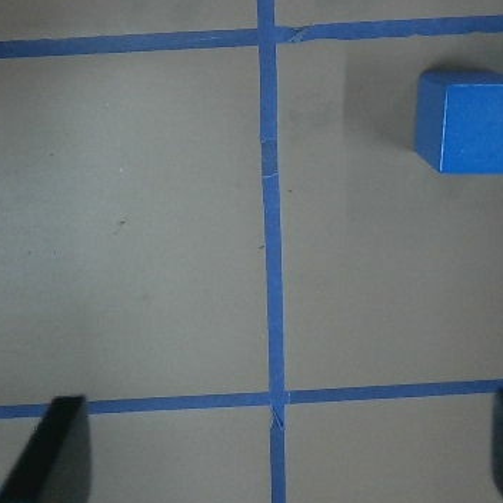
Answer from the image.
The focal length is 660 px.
Input: In this photo, is the blue block near (477, 116) on the left or the right side of the gripper?
Output: Right
Input: Which way in the image should the gripper move, vertically, to close in on the blue block near (477, 116)? Reply with up or down.
Output: Up
Input: Will the fingertips stop short of the blue block near (477, 116) if the gripper is pushed forward 100 mm? Write 1 for yes and 0 for no.
Output: 1
